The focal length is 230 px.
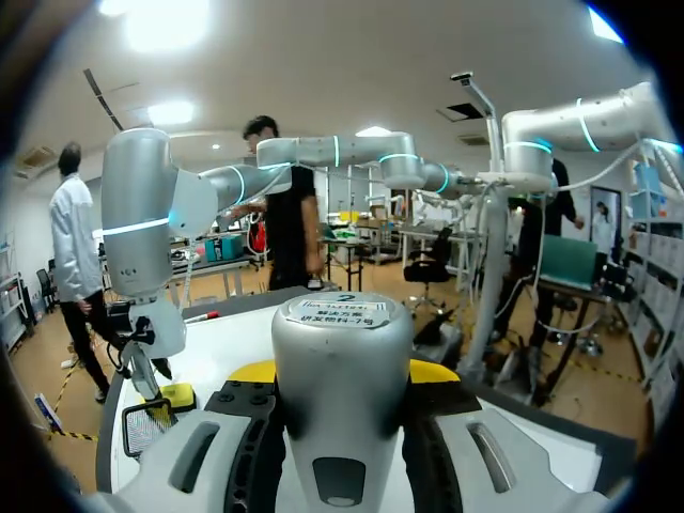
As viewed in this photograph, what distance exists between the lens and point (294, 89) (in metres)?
2.13

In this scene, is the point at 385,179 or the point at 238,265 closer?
the point at 385,179

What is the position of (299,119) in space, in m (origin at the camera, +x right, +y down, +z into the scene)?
(-0.789, -2.398, 3.114)

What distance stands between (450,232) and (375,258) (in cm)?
234.0

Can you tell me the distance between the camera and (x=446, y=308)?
2364mm

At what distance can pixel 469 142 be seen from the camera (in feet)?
11.79

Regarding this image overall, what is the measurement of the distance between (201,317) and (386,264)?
160.42 inches

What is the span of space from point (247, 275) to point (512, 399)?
4066mm

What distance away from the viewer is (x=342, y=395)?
0.06 meters

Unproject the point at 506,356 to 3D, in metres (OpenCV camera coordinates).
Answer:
(0.935, 0.543, 1.017)

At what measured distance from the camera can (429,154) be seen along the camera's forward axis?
4.58m

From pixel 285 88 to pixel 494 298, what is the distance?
9.781ft

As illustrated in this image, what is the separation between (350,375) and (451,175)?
2.963 ft

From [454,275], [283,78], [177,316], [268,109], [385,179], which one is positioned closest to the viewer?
[177,316]

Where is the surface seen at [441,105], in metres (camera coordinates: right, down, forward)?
(1.318, -2.233, 2.386)

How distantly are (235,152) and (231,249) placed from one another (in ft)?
12.58

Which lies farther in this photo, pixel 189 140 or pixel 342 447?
pixel 189 140

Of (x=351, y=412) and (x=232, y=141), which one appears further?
(x=232, y=141)

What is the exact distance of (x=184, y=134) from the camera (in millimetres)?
2534

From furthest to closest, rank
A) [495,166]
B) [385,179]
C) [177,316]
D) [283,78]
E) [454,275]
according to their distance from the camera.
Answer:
[454,275] > [283,78] > [495,166] > [385,179] > [177,316]

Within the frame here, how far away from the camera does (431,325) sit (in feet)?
3.75

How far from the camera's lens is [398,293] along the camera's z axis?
2927 mm

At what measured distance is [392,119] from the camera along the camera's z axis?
3.11 m
